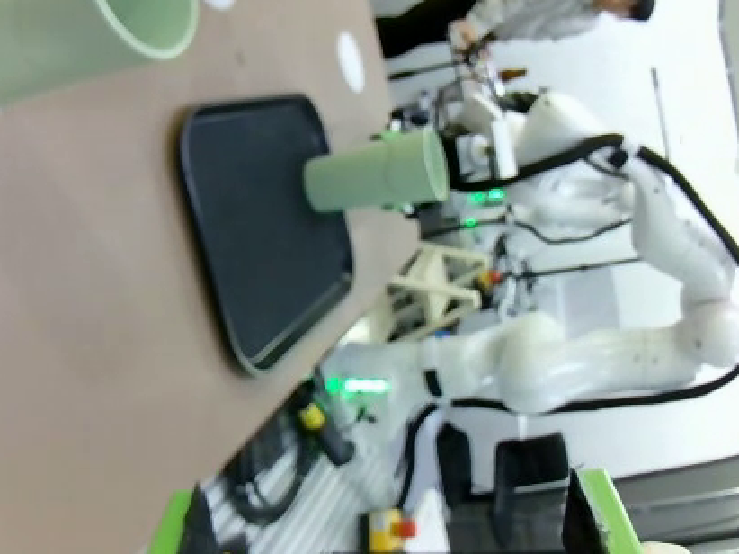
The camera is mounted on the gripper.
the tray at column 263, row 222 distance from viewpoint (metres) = 0.695
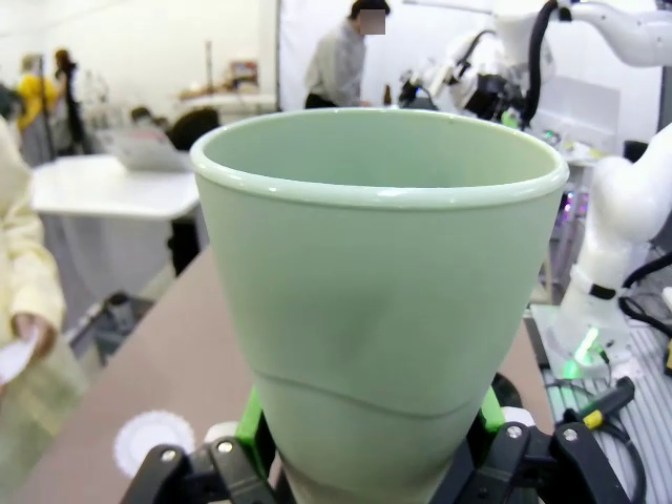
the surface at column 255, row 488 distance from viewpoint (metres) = 0.082
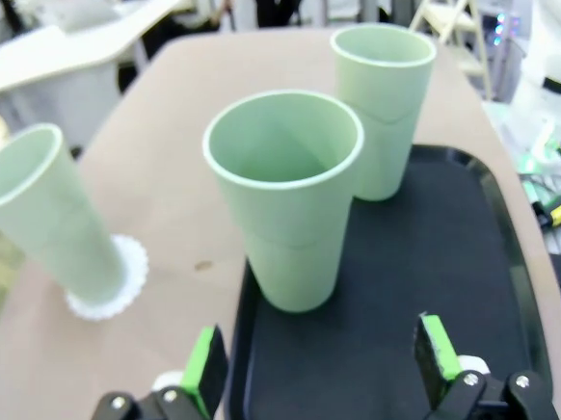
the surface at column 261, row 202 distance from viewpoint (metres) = 0.170
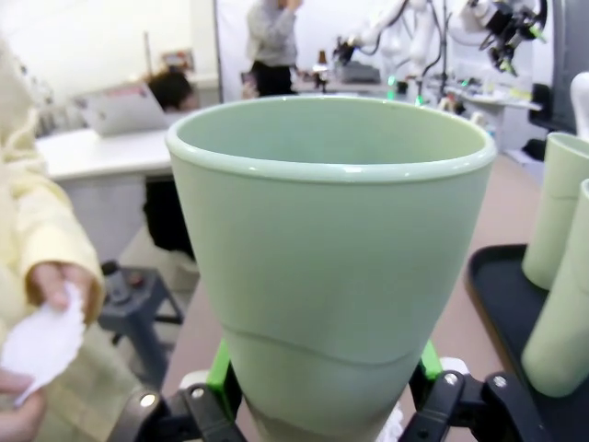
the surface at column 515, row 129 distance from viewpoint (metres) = 2.257
